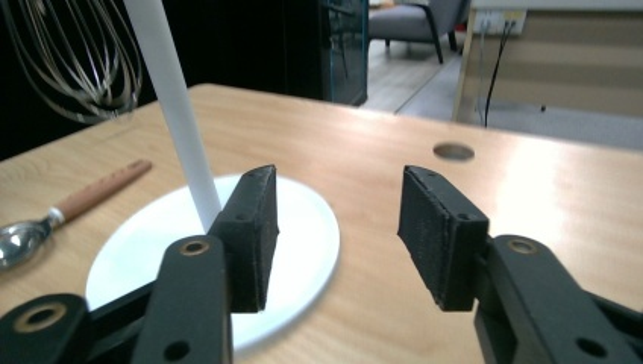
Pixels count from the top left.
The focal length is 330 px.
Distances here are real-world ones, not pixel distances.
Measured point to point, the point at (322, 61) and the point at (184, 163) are 142.3 cm apart.
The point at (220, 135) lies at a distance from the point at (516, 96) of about 131.8 cm.
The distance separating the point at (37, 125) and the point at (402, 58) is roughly 299.9 cm.
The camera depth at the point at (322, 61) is 154.3 cm.
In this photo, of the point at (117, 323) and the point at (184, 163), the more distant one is the point at (184, 163).
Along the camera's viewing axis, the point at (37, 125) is 98.9 cm out.
